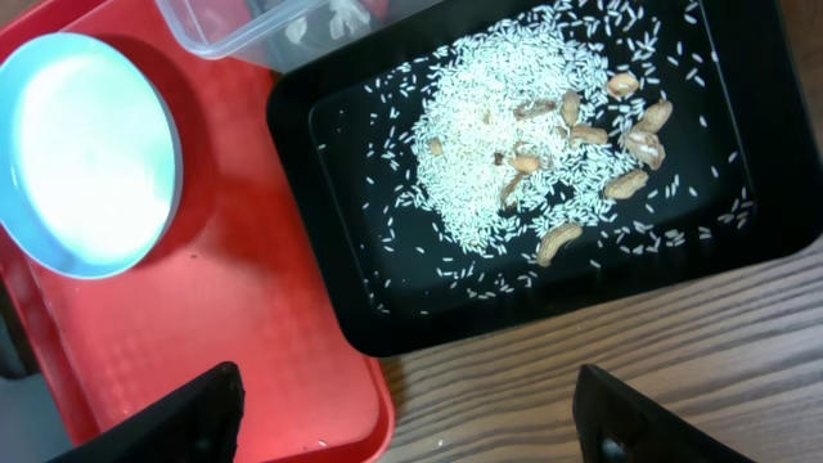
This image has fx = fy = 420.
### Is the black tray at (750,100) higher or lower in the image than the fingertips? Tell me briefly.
In the image, the black tray at (750,100) appears higher than the fingertips.

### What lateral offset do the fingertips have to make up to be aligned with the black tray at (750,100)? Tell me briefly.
I'd say 186 millimeters right.

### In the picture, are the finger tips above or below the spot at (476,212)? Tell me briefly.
In the picture, the finger tips are below the spot at (476,212).

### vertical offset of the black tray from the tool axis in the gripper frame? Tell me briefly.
Estimate: 42 millimeters up.

